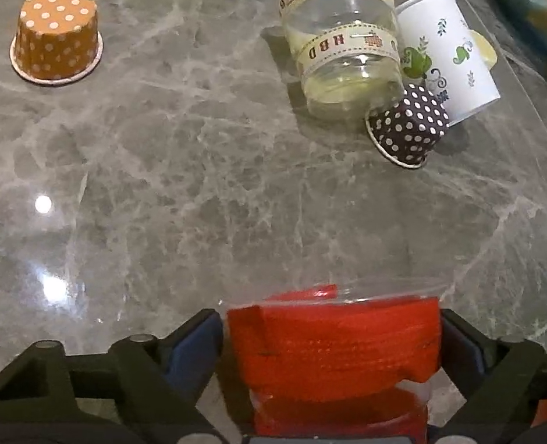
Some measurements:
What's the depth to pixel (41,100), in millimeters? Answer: 169 mm
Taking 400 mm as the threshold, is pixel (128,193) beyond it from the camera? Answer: no
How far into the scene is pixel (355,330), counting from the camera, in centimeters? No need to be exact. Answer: 11 cm
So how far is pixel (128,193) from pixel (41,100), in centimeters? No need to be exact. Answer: 6 cm
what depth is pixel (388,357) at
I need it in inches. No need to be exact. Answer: 4 in
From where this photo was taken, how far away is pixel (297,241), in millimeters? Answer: 196 mm
